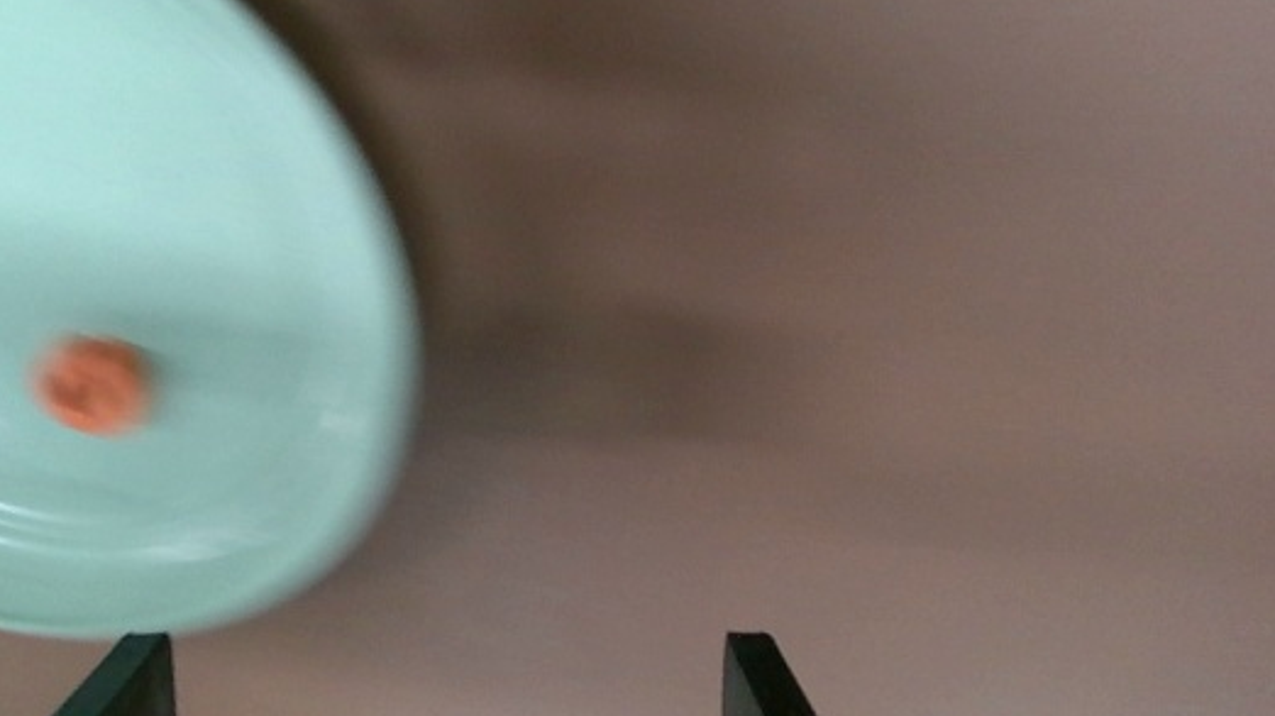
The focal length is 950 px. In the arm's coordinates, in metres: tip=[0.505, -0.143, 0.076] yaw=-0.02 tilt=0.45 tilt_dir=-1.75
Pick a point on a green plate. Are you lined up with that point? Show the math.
Green plate: at (15, 140)
Going straight down, the gripper lands at: (492, 382)
Offset right in the picture ~ -0.103 m
Offset up in the picture ~ 0.064 m
Picture right, in the arm's axes = (cos(yaw), sin(yaw)) = (cos(-0.02), sin(-0.02)) = (1.000, -0.020)
Picture up, in the arm's axes = (-sin(yaw), cos(yaw)) = (0.020, 1.000)
Move = offset right * picture right + offset up * picture up = -0.103 * (1.000, -0.020) + 0.064 * (0.020, 1.000) = (-0.102, 0.066) m
Goal = tip + move = (0.505, -0.143) + (-0.102, 0.066) = (0.403, -0.077) m
Length of the move = sqrt((-0.102)**2 + 0.066**2) = 0.121 m
Lined up (within 0.02 m)? 0.121 >= 0.02, so no
